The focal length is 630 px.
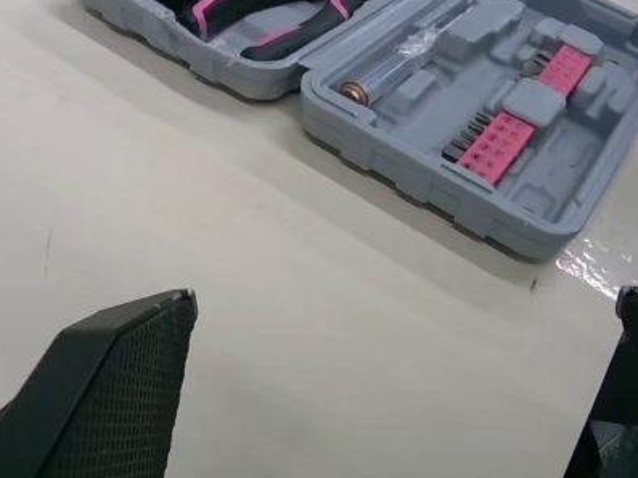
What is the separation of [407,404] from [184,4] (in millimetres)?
208

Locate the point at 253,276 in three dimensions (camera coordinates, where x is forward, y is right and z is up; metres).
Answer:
(0.210, -0.022, -0.012)

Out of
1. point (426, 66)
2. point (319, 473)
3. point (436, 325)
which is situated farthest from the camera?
point (426, 66)

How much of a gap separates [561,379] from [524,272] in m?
0.043

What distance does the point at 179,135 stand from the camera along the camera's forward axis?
250 mm

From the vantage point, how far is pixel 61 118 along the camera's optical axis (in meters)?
0.248

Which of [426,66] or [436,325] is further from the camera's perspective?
[426,66]

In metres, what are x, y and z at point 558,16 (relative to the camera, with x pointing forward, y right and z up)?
(0.352, 0.134, 0.125)

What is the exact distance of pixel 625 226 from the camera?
251 millimetres

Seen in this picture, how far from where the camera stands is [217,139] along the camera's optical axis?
25.2cm

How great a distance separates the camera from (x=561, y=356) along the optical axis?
205 mm

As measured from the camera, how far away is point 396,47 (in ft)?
0.940

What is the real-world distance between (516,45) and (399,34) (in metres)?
0.069

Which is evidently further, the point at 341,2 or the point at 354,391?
the point at 341,2

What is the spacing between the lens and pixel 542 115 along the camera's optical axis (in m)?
0.258

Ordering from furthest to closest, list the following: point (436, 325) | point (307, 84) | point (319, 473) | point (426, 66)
point (426, 66) > point (307, 84) > point (436, 325) > point (319, 473)

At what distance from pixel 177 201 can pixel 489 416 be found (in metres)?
0.127

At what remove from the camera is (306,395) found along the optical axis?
18.5 cm

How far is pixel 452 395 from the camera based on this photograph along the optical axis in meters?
0.191

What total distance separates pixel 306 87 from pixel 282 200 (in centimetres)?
4.6

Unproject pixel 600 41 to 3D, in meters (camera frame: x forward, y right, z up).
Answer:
(0.340, 0.153, 0.108)

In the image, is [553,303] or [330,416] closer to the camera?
[330,416]

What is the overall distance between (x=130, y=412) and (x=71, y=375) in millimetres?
11
